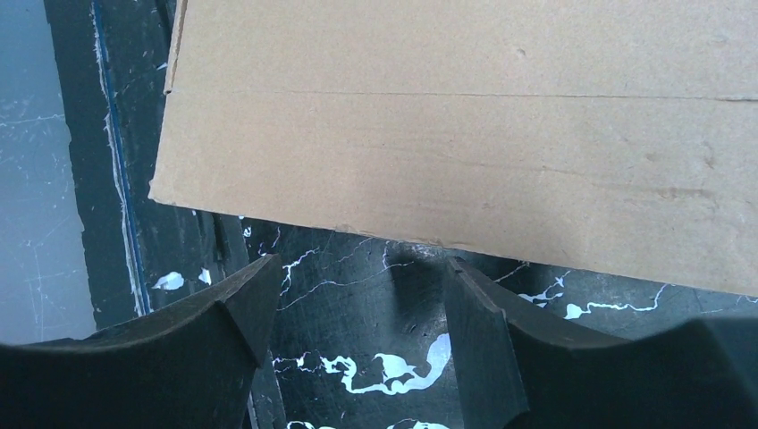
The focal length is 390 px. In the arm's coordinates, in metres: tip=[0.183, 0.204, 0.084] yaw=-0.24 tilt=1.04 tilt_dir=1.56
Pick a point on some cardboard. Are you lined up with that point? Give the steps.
Cardboard: pixel (527, 130)
Going straight down, the gripper lands at: (409, 265)
Gap right in the picture ≈ 0.064 m
Gap up in the picture ≈ 0.047 m
Picture right, in the arm's axes = (cos(yaw), sin(yaw)) = (cos(-0.24), sin(-0.24)) = (0.971, -0.238)
Picture up, in the arm's axes = (-sin(yaw), cos(yaw)) = (0.238, 0.971)
Move = gap right × picture right + gap up × picture up = 0.064 × (0.971, -0.238) + 0.047 × (0.238, 0.971) = (0.073, 0.030) m
Goal = tip + move = (0.183, 0.204) + (0.073, 0.030) = (0.256, 0.234) m
Distance to move = √(0.073² + 0.030²) = 0.079 m
Lined up (within 0.02 m)? 0.079 ≥ 0.02, so no
